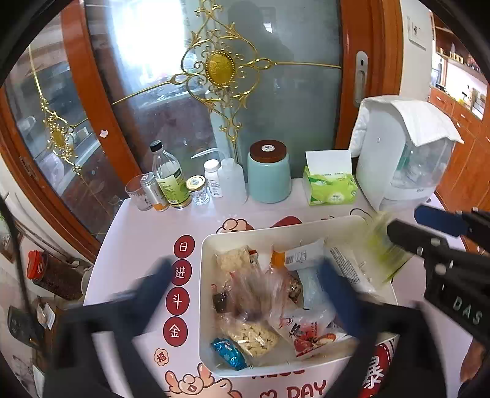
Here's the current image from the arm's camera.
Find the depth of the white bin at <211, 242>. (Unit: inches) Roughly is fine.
approximately 14 inches
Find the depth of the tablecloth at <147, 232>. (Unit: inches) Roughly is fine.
approximately 19 inches
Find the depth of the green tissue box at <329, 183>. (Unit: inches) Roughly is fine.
approximately 17 inches
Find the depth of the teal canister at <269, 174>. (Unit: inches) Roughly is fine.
approximately 16 inches
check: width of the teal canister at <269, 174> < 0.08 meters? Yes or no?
no
